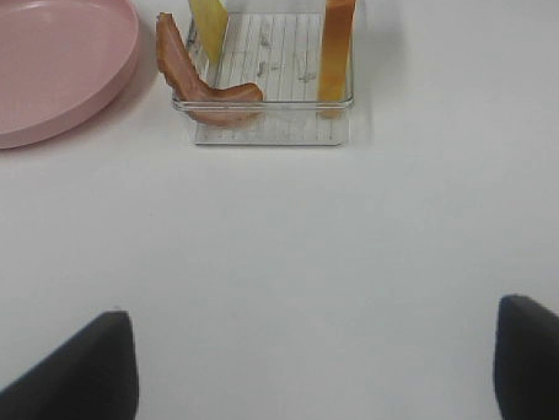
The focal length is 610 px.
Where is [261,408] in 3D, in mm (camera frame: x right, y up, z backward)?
(-10, -112, -355)

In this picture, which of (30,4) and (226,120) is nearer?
(226,120)

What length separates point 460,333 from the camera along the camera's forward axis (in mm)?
373

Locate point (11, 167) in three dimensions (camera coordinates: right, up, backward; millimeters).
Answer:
(-203, 33, -480)

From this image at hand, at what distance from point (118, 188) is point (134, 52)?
126 millimetres

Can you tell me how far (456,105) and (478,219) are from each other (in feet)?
0.38

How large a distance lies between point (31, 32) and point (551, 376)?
57.7 centimetres

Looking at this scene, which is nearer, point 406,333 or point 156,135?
point 406,333

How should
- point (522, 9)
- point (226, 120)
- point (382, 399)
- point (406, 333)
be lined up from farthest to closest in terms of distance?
point (522, 9)
point (226, 120)
point (406, 333)
point (382, 399)

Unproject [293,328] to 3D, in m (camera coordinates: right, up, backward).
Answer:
(0.008, -0.073, -0.383)

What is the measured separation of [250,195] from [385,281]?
0.12 m

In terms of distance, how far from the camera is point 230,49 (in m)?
0.55

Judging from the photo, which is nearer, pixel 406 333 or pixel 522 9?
pixel 406 333

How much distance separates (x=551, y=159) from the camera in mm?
451

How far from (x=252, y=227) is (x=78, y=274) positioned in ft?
0.39

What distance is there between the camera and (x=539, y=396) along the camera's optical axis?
10.1cm

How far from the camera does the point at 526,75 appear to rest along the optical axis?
507 millimetres

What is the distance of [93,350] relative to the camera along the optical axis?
0.10m

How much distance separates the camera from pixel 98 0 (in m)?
0.57

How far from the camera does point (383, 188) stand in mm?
445

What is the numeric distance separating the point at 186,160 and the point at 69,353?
0.38 m

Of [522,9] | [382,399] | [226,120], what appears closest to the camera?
[382,399]

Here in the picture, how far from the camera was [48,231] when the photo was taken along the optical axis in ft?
1.45
